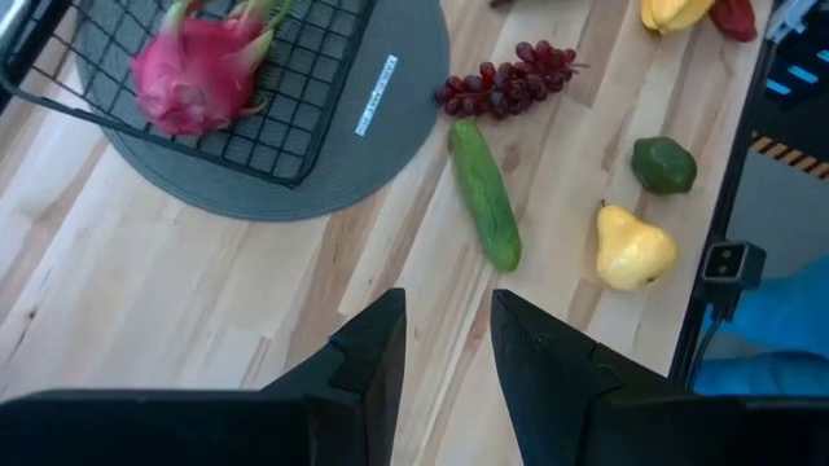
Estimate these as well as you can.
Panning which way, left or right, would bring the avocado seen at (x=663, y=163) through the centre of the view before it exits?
Right
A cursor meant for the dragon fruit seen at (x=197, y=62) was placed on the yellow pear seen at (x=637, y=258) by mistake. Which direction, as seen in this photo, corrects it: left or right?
Left
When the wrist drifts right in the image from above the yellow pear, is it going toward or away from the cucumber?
Away from
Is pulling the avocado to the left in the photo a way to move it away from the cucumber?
No
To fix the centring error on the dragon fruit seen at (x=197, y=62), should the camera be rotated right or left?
Left
